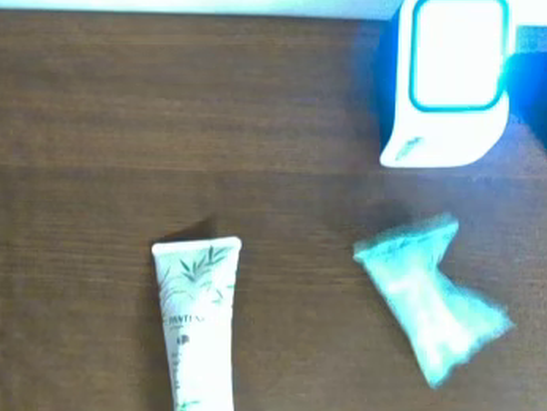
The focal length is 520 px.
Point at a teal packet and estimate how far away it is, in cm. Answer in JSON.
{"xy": [452, 320], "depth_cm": 43.7}
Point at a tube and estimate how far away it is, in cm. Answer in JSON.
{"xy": [195, 264], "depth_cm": 41.2}
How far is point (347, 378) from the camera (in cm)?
43.2
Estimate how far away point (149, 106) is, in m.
0.46
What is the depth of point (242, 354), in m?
0.43
